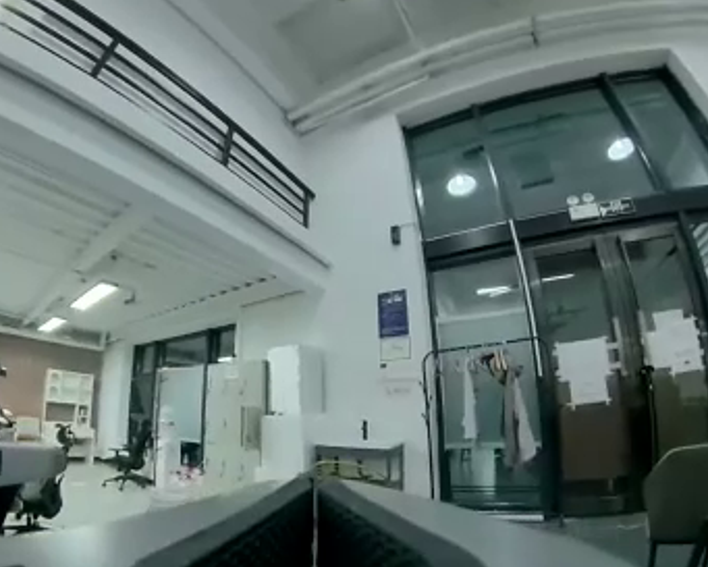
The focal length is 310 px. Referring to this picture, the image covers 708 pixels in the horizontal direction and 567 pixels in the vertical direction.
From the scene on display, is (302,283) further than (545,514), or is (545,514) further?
(302,283)

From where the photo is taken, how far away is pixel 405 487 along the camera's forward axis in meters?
2.308

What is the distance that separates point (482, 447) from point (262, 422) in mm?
1998

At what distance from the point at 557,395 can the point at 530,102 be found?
10.680 ft

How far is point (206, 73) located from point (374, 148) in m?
2.049

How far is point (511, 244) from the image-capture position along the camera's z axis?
2.873 meters

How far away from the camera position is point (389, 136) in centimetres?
372.0

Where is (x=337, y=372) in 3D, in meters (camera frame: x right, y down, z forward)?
(-0.154, 0.867, 2.968)

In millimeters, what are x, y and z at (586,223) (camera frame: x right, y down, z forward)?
(2124, -597, 2592)

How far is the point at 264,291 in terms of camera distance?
12.086 feet

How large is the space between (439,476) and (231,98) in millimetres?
4271

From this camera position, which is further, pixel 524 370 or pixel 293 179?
pixel 293 179

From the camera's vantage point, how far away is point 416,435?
96.24 inches

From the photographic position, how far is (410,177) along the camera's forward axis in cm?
353.1

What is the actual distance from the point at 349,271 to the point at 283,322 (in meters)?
0.966

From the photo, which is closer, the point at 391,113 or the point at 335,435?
the point at 335,435

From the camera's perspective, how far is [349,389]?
2.854 m

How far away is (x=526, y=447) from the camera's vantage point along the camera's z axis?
1845mm

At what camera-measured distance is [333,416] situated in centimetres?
282.1

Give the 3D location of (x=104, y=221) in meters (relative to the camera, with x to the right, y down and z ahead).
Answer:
(-2.088, -0.598, 2.208)

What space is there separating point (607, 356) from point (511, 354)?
82.2cm
